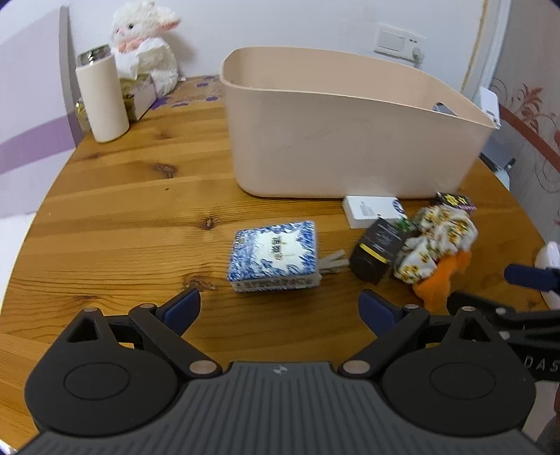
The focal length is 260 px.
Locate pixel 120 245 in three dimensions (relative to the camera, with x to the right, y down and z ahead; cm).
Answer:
(-15.1, 1.6, 21.3)

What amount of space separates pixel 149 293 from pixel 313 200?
0.179m

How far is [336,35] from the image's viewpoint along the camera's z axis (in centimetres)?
51.9

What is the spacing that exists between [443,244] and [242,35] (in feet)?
1.978

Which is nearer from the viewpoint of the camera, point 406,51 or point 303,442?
point 303,442

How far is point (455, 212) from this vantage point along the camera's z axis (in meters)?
0.184

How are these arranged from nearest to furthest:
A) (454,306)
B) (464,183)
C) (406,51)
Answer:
1. (454,306)
2. (464,183)
3. (406,51)

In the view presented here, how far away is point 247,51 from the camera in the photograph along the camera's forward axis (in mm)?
286

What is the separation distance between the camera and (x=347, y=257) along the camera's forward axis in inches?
8.72

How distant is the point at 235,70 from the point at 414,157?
0.230m

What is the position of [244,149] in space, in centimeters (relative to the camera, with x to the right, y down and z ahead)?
(-3.0, -6.6, 21.1)

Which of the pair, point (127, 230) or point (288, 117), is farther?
point (127, 230)

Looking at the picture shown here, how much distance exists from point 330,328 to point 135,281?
0.161 meters

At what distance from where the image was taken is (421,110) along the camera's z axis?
0.565 feet

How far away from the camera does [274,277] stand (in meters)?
0.174

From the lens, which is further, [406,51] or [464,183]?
[406,51]

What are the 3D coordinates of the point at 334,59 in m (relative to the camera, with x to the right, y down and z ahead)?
(0.076, -0.242, 0.311)

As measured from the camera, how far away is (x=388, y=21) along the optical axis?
487 millimetres

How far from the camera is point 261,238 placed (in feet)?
0.637

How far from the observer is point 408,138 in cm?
19.6

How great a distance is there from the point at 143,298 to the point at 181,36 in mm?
587

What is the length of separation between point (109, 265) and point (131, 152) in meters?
0.191

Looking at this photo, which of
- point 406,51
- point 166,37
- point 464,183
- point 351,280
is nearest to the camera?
point 351,280
